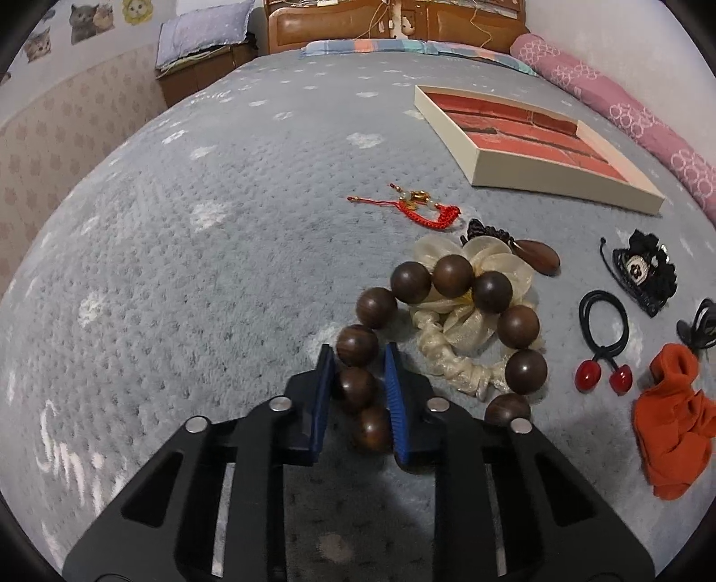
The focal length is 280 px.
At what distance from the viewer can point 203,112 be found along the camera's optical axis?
0.43 metres

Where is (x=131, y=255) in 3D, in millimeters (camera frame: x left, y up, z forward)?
(183, 24, 167)

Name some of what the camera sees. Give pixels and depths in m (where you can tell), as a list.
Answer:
- cream scrunchie (452, 354): 0.113 m
- brown bead bracelet (492, 292)

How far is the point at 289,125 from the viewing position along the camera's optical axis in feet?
1.01

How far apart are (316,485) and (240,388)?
0.05 m

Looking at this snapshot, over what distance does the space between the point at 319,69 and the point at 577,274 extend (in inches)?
34.43

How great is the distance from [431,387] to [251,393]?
0.08m

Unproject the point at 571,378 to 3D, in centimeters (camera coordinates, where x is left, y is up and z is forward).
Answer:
(-11.3, -4.9, 10.7)

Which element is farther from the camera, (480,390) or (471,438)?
(480,390)

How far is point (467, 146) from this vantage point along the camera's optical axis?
19.5 cm

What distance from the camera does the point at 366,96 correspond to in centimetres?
38.9

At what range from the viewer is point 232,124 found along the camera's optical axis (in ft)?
1.10

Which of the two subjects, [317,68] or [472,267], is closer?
[472,267]

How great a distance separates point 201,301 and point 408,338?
11.6cm

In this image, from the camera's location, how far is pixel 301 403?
0.256 ft

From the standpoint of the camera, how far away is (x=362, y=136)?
0.885 feet

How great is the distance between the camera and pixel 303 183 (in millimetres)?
212

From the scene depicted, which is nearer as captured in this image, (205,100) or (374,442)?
(374,442)
